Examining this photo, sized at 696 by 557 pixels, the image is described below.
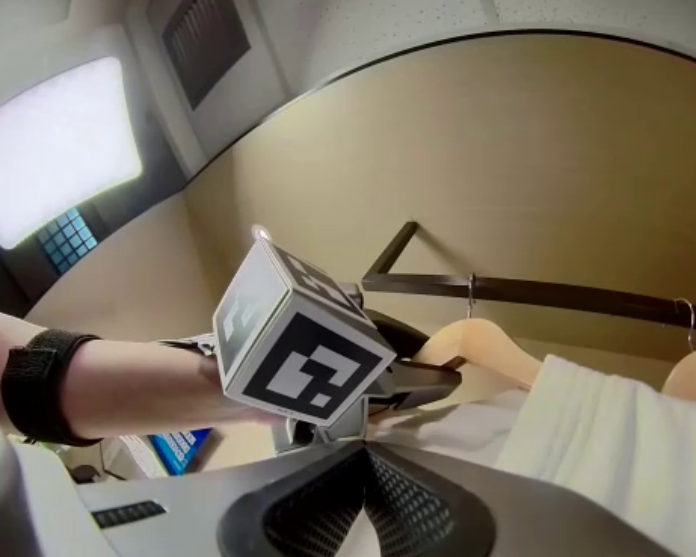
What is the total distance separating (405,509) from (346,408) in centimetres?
6.3

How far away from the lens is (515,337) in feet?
1.466

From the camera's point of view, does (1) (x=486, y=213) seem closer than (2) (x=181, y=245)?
Yes

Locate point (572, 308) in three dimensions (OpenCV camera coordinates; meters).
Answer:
(0.220, 0.019, 0.165)

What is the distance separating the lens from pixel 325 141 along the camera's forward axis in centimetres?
44.8

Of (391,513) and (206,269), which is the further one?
(206,269)

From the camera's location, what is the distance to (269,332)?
0.290 feet

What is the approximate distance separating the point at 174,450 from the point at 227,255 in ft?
2.400

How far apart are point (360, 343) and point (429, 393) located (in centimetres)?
10.9

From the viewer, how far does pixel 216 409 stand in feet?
0.445

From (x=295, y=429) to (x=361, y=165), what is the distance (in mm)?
451

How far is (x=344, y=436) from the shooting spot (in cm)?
13.6

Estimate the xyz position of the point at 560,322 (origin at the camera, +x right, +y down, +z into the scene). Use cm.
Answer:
(45.3, 7.4, 36.6)

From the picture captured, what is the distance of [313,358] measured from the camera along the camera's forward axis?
0.324 ft

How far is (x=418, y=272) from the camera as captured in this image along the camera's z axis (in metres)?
0.512

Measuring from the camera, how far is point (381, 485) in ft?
0.236

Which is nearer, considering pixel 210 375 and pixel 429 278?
pixel 210 375
